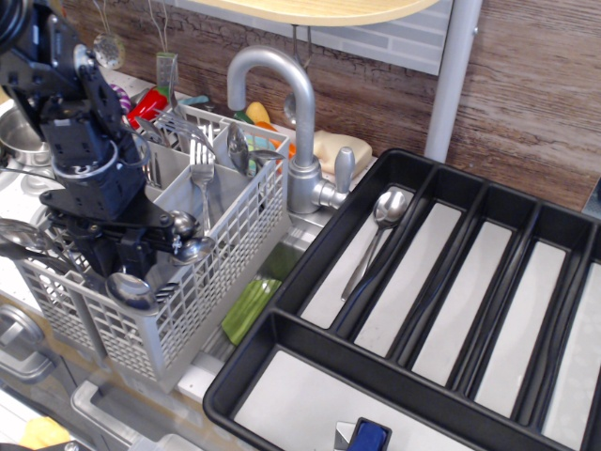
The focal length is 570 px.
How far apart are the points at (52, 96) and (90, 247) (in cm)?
13.3
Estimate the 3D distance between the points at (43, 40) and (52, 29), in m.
0.007
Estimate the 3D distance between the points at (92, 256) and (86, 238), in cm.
1.8
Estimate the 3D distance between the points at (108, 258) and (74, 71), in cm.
17.1
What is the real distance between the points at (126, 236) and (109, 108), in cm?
9.2
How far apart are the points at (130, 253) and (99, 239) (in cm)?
3.7
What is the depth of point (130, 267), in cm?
40.8
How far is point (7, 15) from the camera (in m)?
0.23
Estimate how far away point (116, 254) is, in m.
0.44
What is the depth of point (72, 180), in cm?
34.8
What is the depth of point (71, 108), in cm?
33.7
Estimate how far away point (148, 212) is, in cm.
38.6
